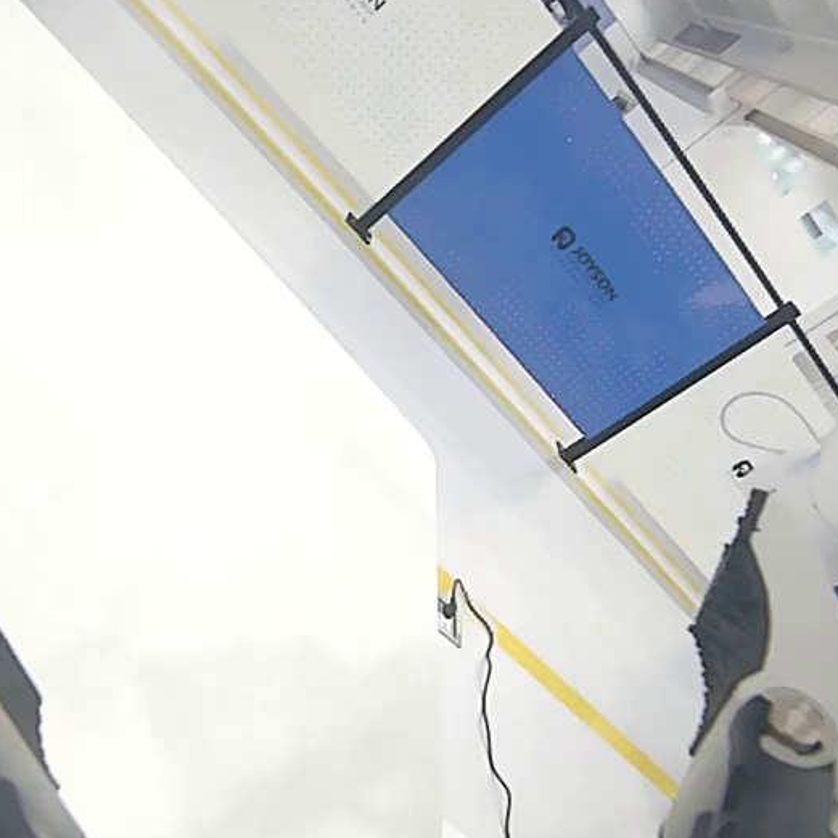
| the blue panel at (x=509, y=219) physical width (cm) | 89.2 |
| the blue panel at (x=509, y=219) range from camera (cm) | 306.7 |
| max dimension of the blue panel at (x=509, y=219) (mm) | 1360 |
